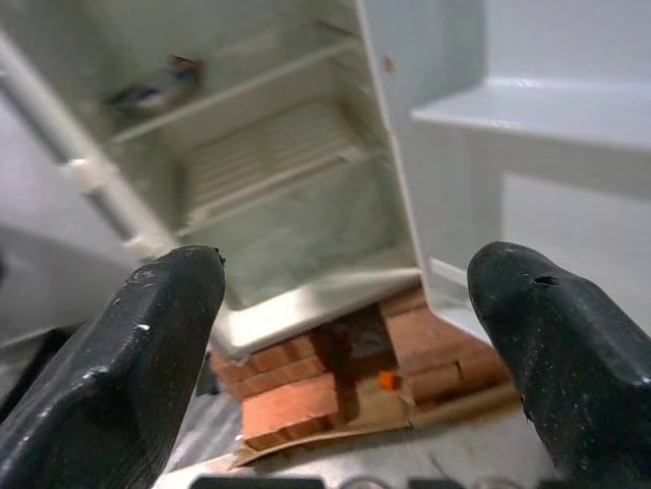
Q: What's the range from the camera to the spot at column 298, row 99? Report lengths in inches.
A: Around 33.9 in
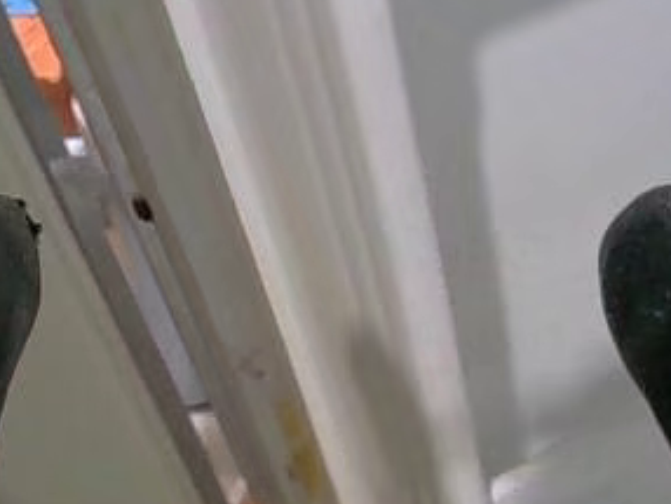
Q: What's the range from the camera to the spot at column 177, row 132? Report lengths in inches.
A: Around 11.7 in
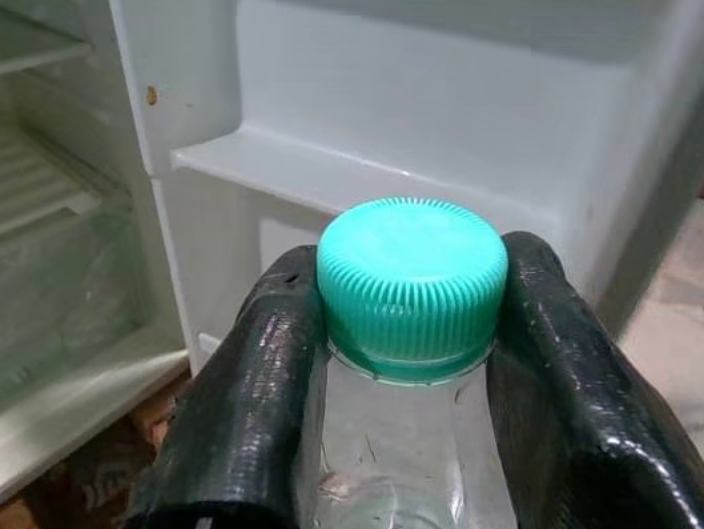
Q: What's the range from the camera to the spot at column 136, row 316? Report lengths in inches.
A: Around 30.8 in
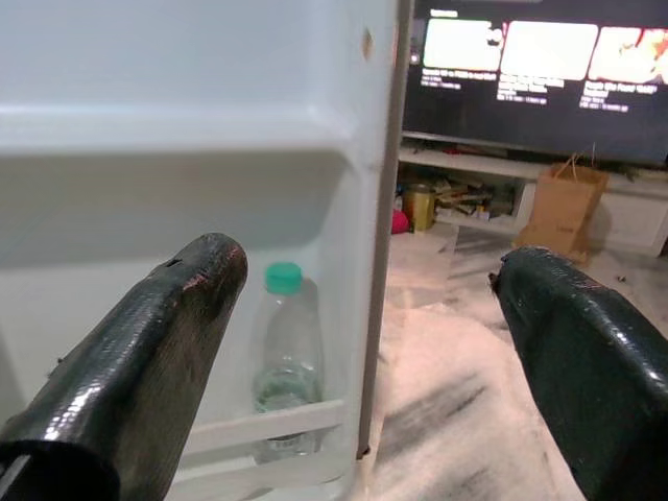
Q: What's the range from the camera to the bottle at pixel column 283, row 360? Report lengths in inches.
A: Around 15.0 in
